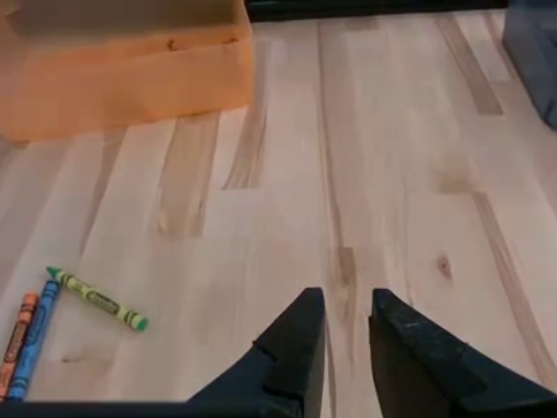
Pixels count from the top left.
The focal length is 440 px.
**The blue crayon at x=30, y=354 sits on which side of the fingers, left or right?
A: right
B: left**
B

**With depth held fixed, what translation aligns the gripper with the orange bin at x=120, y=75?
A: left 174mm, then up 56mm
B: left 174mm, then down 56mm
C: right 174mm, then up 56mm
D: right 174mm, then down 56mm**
A

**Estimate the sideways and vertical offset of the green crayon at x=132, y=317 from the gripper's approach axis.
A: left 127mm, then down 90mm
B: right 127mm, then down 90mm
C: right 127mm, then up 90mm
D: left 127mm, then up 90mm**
A

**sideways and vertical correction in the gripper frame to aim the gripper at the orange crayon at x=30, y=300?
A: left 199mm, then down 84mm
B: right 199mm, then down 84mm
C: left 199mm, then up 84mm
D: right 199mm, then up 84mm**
A

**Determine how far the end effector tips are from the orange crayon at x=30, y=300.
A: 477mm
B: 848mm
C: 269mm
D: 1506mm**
C

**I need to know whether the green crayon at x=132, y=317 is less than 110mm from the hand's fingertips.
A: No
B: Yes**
A

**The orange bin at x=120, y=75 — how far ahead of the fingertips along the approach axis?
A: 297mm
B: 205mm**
A

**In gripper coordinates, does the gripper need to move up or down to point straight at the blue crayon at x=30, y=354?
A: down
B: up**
A

